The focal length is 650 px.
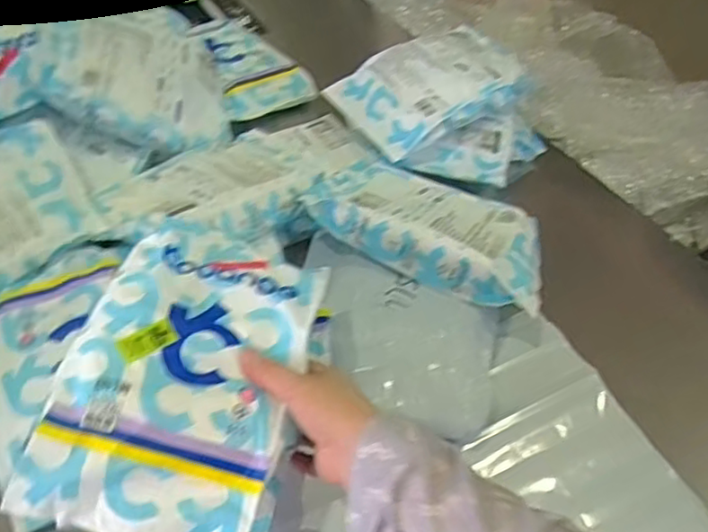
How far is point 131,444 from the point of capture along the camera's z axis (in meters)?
0.46

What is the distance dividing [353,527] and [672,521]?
1.151 feet

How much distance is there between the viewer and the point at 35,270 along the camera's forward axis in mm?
672

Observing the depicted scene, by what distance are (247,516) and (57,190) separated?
17.38 inches

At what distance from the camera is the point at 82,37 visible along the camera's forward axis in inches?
31.93

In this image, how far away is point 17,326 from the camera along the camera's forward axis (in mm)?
616

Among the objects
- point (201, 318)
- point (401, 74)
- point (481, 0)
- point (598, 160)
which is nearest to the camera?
point (201, 318)

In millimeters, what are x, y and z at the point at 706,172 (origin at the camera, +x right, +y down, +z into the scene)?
(1021, -269, 1867)

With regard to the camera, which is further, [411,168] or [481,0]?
[481,0]

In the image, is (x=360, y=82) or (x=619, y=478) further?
(x=360, y=82)

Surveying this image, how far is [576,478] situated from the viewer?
24.76 inches

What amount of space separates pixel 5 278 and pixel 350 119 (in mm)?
466

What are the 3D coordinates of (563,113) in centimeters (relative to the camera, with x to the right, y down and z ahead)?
(58.2, -42.2, 178.9)

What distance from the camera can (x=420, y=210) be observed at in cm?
74.1

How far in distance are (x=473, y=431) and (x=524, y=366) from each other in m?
0.17

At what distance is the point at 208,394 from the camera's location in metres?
0.48

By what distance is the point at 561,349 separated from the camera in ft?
2.40

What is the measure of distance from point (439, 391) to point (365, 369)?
0.07 m

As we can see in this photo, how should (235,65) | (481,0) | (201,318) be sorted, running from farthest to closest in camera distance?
1. (481,0)
2. (235,65)
3. (201,318)

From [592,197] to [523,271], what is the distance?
392mm

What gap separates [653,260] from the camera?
95.3cm

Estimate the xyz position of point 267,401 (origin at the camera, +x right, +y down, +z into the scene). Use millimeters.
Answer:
(-66, 103, 492)

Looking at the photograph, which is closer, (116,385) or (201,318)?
(116,385)
